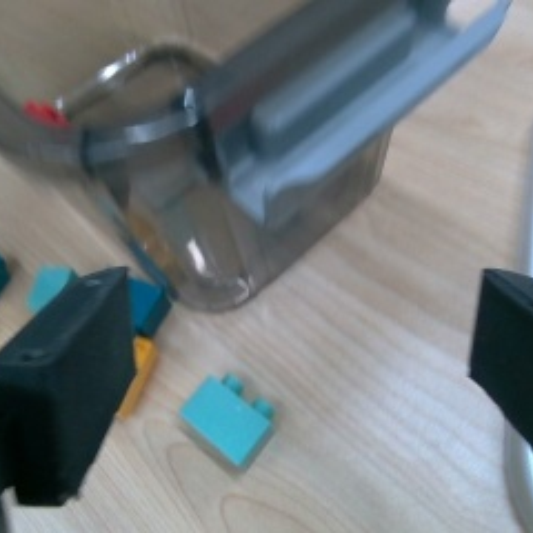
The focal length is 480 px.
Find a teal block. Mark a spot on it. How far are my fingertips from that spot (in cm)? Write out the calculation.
Where the fingertips would meet: pixel (301, 294), depth ≈ 11.2 cm
Teal block: pixel (229, 420), depth ≈ 17.9 cm
Ahead = object depth - fingertip depth = 17.9 - 11.2 = 6.7 cm
Right of the fingertips ≈ -2.1 cm
Down from the fingertips ≈ 5.1 cm
Distance = √(ahead² + right² + down²) = √(6.7² + (-2.1)² + 5.1²) = 8.7 cm
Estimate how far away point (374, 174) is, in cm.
22.2
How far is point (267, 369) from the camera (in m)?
0.20
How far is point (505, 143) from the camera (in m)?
0.25
